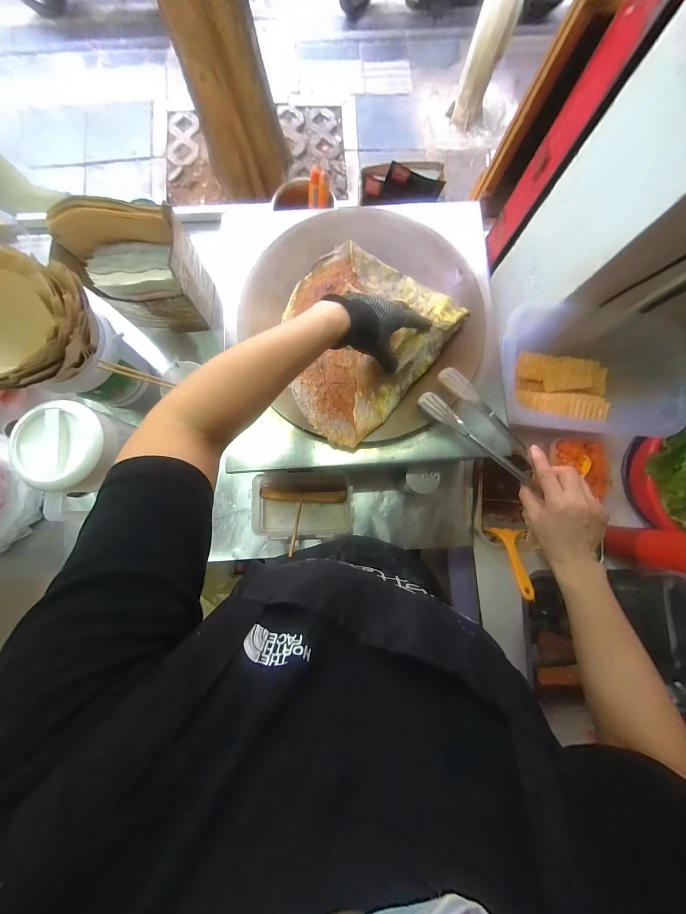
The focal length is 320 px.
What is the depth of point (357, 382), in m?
0.45
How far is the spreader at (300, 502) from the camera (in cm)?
60.9
